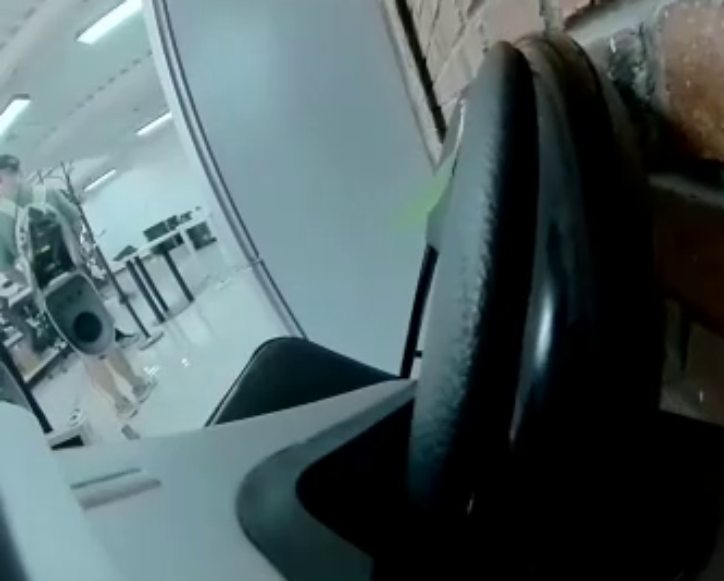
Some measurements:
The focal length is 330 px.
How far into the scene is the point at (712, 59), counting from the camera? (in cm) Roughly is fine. Along the camera's viewing axis, the point at (712, 59) is 3 cm out.
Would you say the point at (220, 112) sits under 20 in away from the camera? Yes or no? No
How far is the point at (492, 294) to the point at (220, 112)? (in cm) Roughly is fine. A straight line from the point at (492, 294) to the point at (220, 112) would be 82 cm long.
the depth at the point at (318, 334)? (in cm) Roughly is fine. The distance from the camera to the point at (318, 334) is 94 cm.
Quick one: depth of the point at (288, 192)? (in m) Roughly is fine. The point at (288, 192) appears at a camera distance of 0.76 m.
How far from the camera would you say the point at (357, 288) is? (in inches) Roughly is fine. In camera coordinates, the point at (357, 288) has a depth of 34 in.
